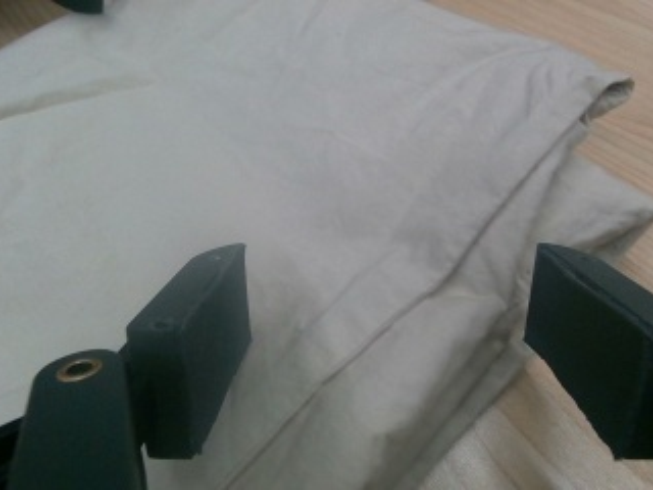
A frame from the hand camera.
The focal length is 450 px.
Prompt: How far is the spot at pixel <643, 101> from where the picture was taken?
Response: 16.1cm

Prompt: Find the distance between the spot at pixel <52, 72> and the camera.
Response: 16.3cm

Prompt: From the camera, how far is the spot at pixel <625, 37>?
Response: 18.5cm

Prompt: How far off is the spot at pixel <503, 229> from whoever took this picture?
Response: 10.4cm

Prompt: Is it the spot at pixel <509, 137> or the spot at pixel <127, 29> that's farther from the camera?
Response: the spot at pixel <127, 29>

